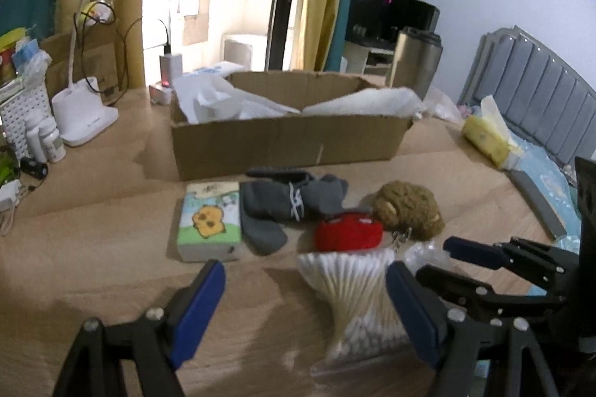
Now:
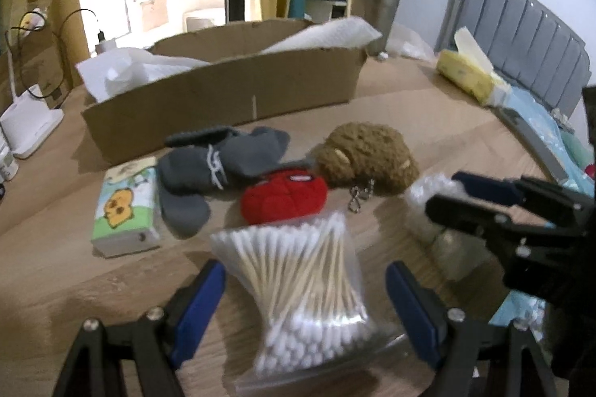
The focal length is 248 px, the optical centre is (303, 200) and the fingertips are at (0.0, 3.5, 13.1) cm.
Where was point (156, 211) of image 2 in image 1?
[239, 229]
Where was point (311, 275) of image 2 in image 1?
[374, 291]
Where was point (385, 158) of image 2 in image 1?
[422, 212]
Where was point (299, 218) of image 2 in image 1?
[363, 250]
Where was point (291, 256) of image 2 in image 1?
[361, 276]
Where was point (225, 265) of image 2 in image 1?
[307, 279]
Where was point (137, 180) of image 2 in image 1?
[225, 200]
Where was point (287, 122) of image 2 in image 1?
[342, 170]
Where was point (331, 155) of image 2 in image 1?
[383, 206]
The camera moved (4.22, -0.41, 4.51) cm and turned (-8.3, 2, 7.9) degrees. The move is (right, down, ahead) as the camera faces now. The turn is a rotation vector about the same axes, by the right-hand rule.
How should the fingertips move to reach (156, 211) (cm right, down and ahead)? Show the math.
Match in image 1: (239, 229)
Lens distortion: too large to triangulate
Estimated depth ≈ 14.2 cm
Right of the camera ≈ -9.6 cm
Down from the camera ≈ 0.7 cm
Offset = (right, down, depth) - fingertips = (-9.6, 0.7, 14.2) - (0.0, 3.5, 13.1) = (-9.6, -2.8, 1.1) cm
Between the fingers? no
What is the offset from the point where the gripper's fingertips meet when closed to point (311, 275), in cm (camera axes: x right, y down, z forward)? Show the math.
Match in image 1: (374, 291)
Lens distortion: too large to triangulate
Estimated depth ≈ 10.8 cm
Right of the camera = (x - centre x) · depth / focal length = (311 - 303) · 10.8 / 248 = 0.3 cm
Down from the camera = (y - centre y) · depth / focal length = (275 - 200) · 10.8 / 248 = 3.3 cm
Offset = (right, down, depth) - fingertips = (0.3, 3.3, 10.8) - (0.0, 3.5, 13.1) = (0.3, -0.2, -2.3) cm
Between the fingers? yes
